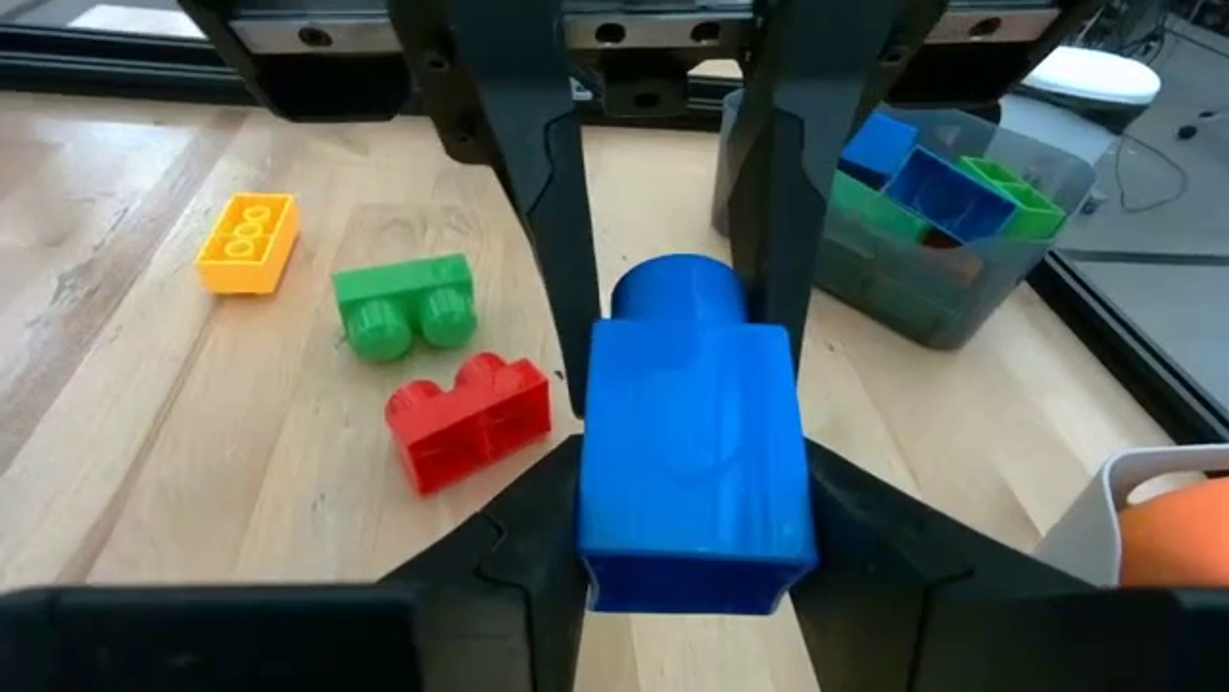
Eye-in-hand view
Operator: Which direction should a lid resting on the green block near (404,300) be shifted in the image to cover the blue block near (694,529) instead, left or right?
Robot: Right.
Operator: After rotating the picture a whole turn, is the blue block near (694,529) on the left or right of the orange block near (244,250)?
Robot: Right.
Operator: Would the horizontal pixel coordinate of the centre be smaller than that of the orange block near (244,250)?
Robot: No.
